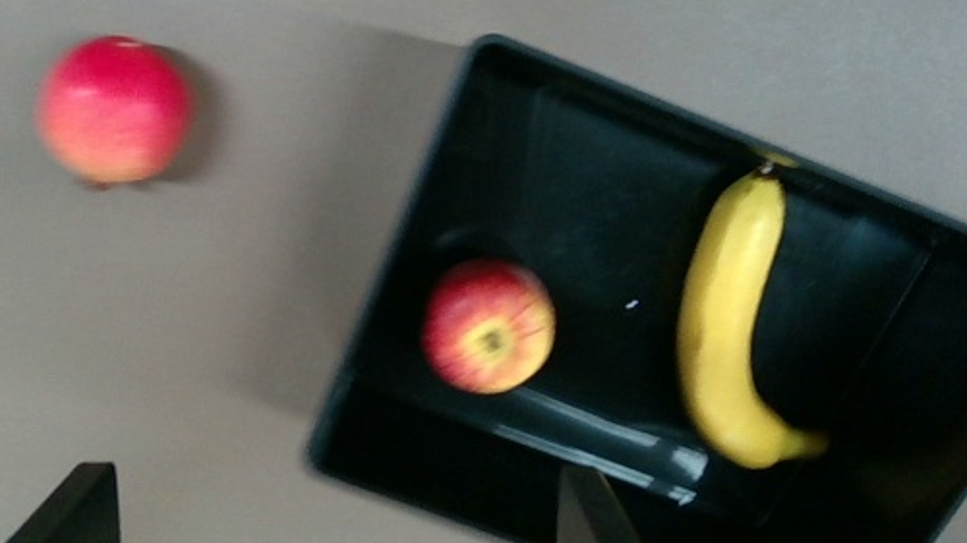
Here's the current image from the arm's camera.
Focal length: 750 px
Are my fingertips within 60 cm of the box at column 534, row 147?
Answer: Yes
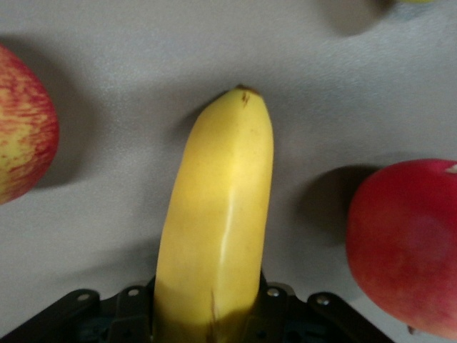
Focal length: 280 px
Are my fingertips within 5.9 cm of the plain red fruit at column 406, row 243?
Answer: No
